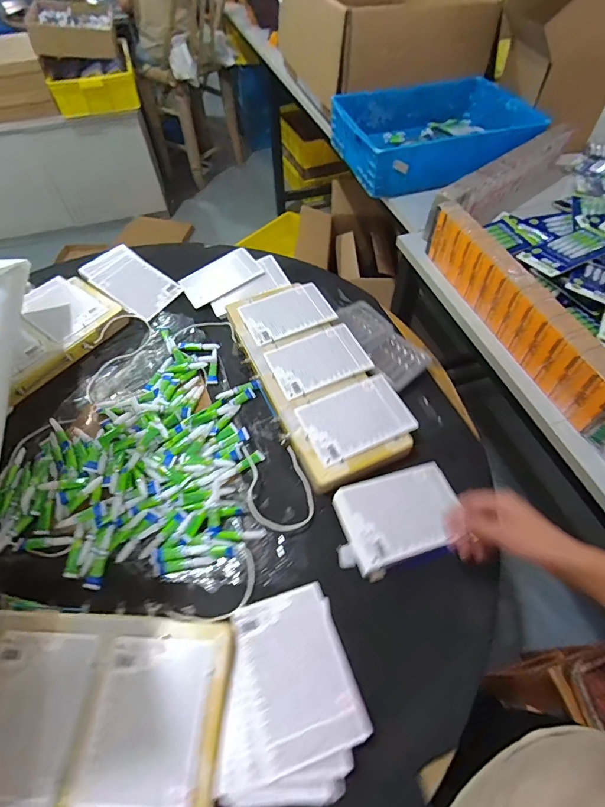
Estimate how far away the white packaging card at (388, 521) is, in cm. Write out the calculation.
Edges: (344, 535), (458, 500)
Actual span ≈ 17.2 cm
Span in pixels = sqrt((458 - 344)^2 + (535 - 500)^2) = 119 px
Focal length ≈ 400 px
Distance = focal length * actual span / span in pixels = 400 * 17.2 / 119 = 57.8 cm
